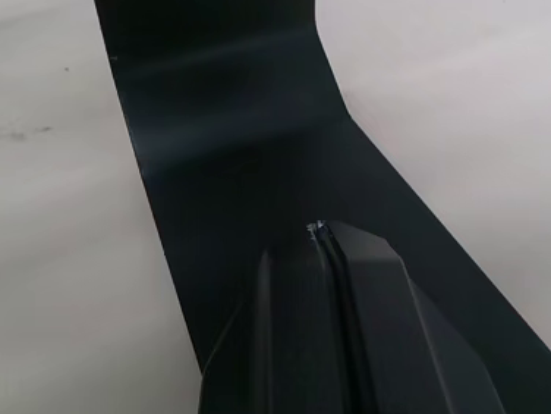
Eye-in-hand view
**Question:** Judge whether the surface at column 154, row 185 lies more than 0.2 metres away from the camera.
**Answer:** No

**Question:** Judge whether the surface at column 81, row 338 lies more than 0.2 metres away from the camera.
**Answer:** No

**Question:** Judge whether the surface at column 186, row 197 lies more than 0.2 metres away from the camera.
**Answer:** No

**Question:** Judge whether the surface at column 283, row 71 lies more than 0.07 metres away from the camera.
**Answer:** Yes

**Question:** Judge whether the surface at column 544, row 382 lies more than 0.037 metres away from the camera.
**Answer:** Yes

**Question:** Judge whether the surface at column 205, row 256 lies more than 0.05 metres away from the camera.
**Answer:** Yes

